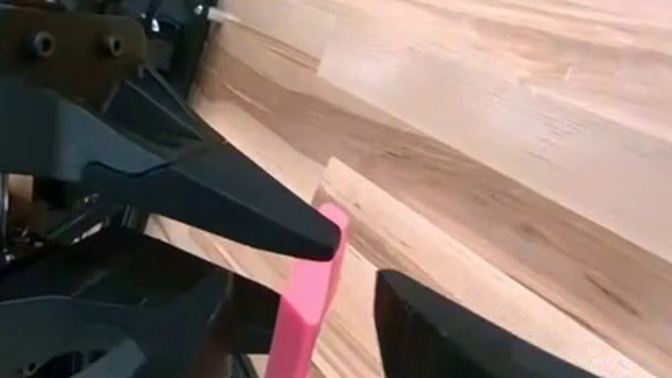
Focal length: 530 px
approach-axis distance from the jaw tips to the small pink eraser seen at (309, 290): 0.9 cm
